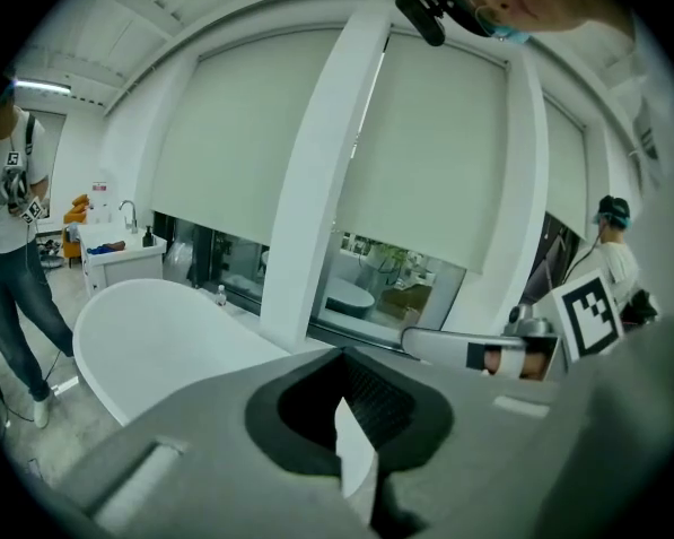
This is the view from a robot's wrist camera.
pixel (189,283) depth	115.2 cm
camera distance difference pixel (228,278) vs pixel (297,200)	67.9 cm
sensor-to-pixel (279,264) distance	73.1 cm
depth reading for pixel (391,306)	117.0 cm
